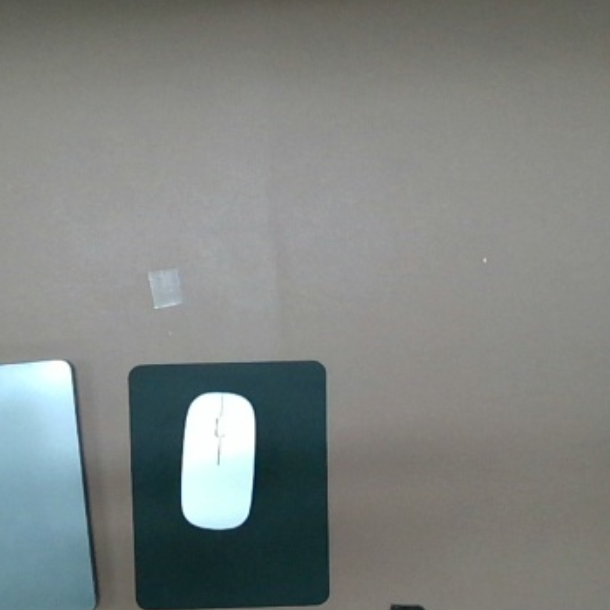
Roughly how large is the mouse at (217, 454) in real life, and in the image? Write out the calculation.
Real size ≈ 11.0 cm
Opposite edges: (215, 529), (220, 393)
Apparent size = √((220 - 215)² + (529 - 393)²) = 136 px
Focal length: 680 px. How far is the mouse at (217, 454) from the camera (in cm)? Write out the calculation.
Distance from the camera = focal length · real size / apparent size = 680 · 11.0 / 136 = 55.0 cm
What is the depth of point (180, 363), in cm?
55.8
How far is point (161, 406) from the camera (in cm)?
55.9
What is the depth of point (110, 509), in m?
0.563
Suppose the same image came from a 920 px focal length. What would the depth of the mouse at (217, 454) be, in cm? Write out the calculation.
Distance from the camera = focal length · real size / apparent size = 920 · 11.0 / 136 = 74.4 cm
